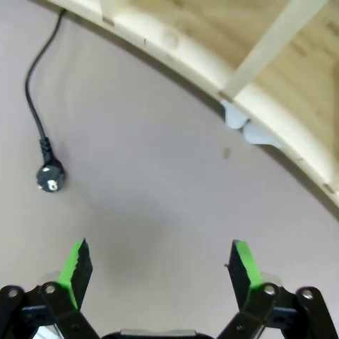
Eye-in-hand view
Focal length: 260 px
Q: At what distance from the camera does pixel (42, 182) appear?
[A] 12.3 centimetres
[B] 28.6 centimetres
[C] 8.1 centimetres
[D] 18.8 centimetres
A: [B]
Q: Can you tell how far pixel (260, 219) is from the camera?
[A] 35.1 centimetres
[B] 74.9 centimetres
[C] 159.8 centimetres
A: [A]
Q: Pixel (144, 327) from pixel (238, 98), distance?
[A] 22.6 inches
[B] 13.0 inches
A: [B]
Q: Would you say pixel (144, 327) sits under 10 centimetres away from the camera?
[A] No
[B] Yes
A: [A]
